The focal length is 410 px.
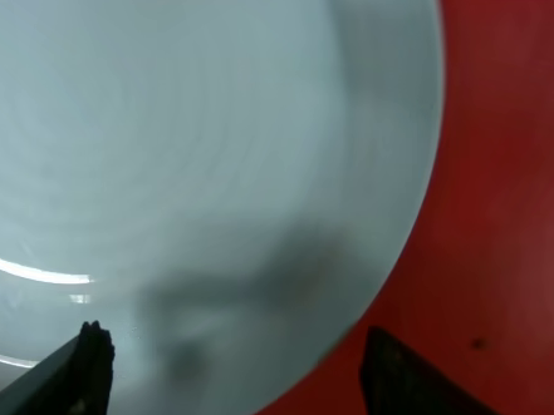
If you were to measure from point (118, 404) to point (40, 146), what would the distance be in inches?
3.00

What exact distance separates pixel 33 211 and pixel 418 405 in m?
0.10

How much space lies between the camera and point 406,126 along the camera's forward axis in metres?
0.11

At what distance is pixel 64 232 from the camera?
0.360 ft

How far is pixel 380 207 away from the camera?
0.11 m

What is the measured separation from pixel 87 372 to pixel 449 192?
10.5 cm

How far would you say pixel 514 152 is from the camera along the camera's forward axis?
12.4 centimetres

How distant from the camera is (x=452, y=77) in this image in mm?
122

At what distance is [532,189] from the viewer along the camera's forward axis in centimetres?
12.5

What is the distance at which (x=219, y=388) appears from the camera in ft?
0.36

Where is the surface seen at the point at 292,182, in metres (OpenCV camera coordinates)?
(0.004, -0.007, 0.116)

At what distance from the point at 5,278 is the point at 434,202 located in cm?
12.5

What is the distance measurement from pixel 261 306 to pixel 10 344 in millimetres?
73

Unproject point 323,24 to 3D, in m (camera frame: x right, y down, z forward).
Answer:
(0.012, -0.050, 0.111)

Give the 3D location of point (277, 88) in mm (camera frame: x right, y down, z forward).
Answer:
(0, -34, 115)

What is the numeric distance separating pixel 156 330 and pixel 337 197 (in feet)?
0.21

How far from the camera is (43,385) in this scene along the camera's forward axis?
62 mm

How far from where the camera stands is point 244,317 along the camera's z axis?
11.3 cm
